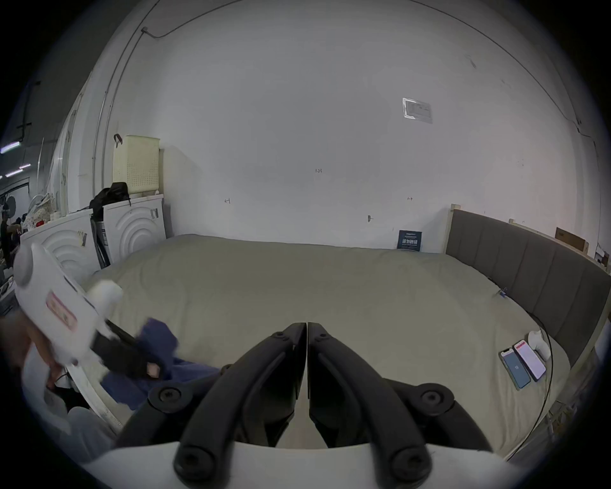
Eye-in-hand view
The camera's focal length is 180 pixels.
Operator: How far back from the lens is the spot at pixel x=250, y=242? Roughly is fine. Don't use digits.
Robot: one hundred thirteen centimetres
Operator: I want to know how far the spot at pixel x=191, y=245 is from the camera. Roughly is fine. Don't use digits.
Robot: one hundred centimetres
Operator: Give the depth of the spot at pixel x=264, y=233 relative to the camera. Roughly is fine. Don't use digits.
Robot: one hundred twenty-one centimetres
Operator: From this vantage point, how far off is the spot at pixel x=343, y=354? Roughly is fine. Don't use digits.
Robot: seven centimetres
Operator: In terms of depth, which comes first from the camera: the spot at pixel x=383, y=199 or the spot at pixel x=221, y=221?
Robot: the spot at pixel x=383, y=199
Operator: Can you tell if the spot at pixel x=220, y=316 is more than 77 centimetres away from the camera?
Robot: no
Operator: Any idea how far the spot at pixel x=220, y=316 is from the spot at pixel x=250, y=242? Roughly is fine. Don't use digits.
Robot: seventy-four centimetres
